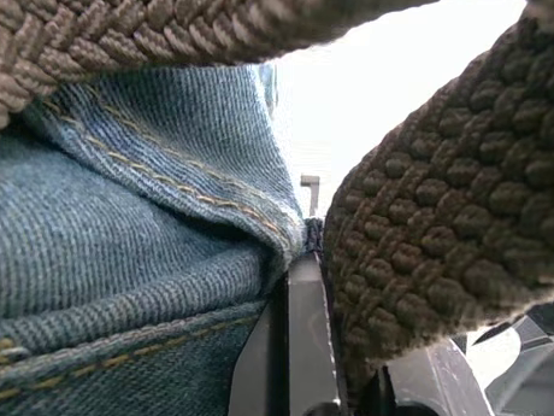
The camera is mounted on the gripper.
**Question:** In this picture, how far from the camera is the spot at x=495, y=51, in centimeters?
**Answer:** 6.1 cm.

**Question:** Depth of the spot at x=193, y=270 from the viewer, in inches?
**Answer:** 3.1 in.

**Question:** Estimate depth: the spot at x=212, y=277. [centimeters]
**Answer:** 7.9 cm.

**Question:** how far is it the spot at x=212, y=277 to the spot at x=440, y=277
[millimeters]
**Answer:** 37 mm.

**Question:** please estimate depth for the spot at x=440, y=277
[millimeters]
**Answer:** 61 mm.

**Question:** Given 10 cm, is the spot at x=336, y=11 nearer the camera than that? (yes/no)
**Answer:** Yes.

